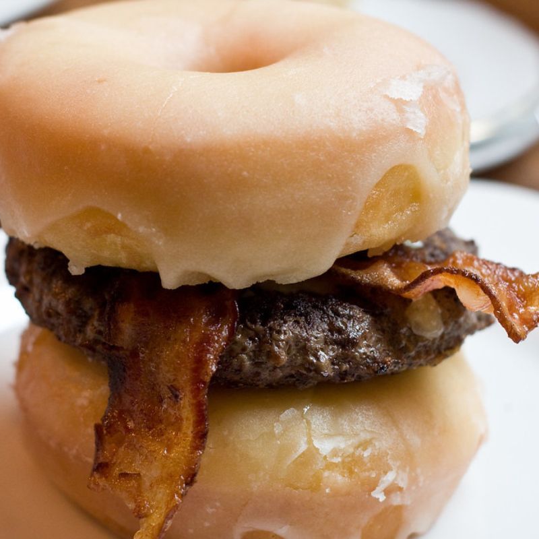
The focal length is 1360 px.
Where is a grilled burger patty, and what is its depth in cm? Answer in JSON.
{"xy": [269, 319], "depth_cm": 25.4}
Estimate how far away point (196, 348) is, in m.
0.247
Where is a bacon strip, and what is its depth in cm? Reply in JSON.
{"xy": [474, 287], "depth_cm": 25.2}
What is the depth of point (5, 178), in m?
0.254
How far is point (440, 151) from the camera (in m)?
0.254
